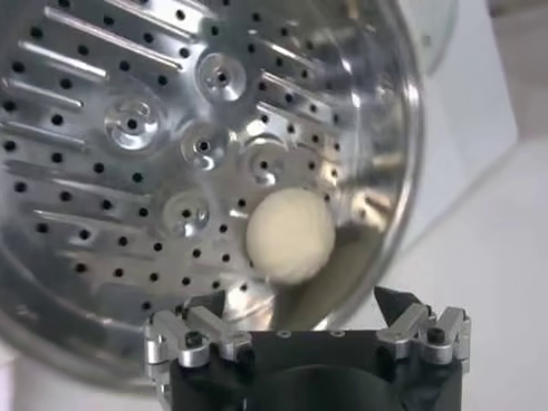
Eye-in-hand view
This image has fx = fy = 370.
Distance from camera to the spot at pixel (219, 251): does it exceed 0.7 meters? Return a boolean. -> False
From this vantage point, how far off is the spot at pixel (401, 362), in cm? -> 14.4 centimeters.
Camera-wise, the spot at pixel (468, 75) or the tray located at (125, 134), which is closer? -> The tray located at (125, 134).
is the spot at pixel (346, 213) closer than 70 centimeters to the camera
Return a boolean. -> True
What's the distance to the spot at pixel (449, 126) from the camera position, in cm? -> 58.0 centimeters.
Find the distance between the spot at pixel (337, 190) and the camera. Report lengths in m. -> 0.330 meters.
